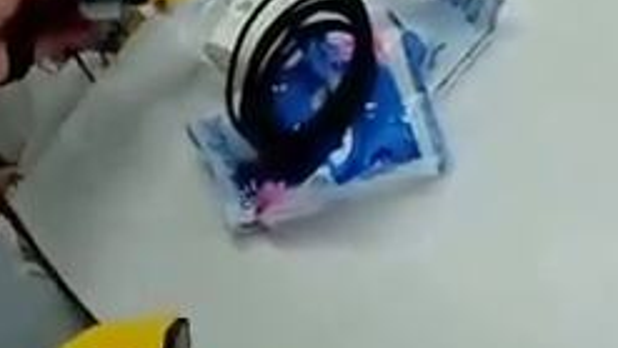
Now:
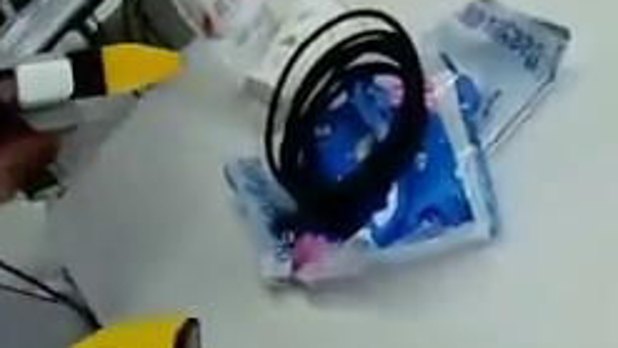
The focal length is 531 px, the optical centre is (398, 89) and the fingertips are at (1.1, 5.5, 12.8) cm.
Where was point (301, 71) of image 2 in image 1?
[257, 32]
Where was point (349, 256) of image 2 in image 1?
[308, 194]
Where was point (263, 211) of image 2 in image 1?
[226, 164]
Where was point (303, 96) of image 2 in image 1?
[261, 55]
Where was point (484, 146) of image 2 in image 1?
[430, 92]
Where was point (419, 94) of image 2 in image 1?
[368, 49]
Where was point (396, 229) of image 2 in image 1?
[352, 167]
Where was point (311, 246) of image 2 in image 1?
[272, 191]
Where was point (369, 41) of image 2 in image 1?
[321, 1]
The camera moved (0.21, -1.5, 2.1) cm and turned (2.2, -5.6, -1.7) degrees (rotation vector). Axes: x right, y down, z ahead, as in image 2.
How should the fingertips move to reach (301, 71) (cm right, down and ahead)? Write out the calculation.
Same point in image 1: (257, 32)
Lens distortion: small
Corrected for the turn = (257, 32) rotated by (-2.2, 5.6, 1.7) degrees = (313, 50)
Disparity in y = 50 - 71 = -21 px
Pixels from centre = 50 - 89 = -39 px
Depth = (focal length * move down - pixels from centre * move ahead) / disparity = (531 * (-1.5) - (-39) * 2.1) / (-21) = (-796.5 - (-81.9)) / (-21) = -714.6 / (-21) = 34.0 cm
Right of the camera = (x - centre x) * depth / focal length = (301 - 398) * 34.0 / 531 = -6.2 cm
Down from the camera = (y - centre y) * depth / focal length = (71 - 89) * 34.0 / 531 = -1.2 cm
Offset = (right, down, depth) - fingertips = (-6.2, -1.2, 34.0) - (1.1, 5.5, 12.8) = (-7.3, -6.7, 21.2) cm
Between the fingers? no
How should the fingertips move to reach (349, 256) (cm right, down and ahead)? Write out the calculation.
Same point in image 1: (308, 194)
Lens distortion: too large to triangulate
Estimated depth ≈ 23.3 cm
Right of the camera ≈ -2.3 cm
Down from the camera ≈ 7.6 cm
Offset = (right, down, depth) - fingertips = (-2.3, 7.6, 23.3) - (1.1, 5.5, 12.8) = (-3.4, 2.1, 10.5) cm
Between the fingers? no
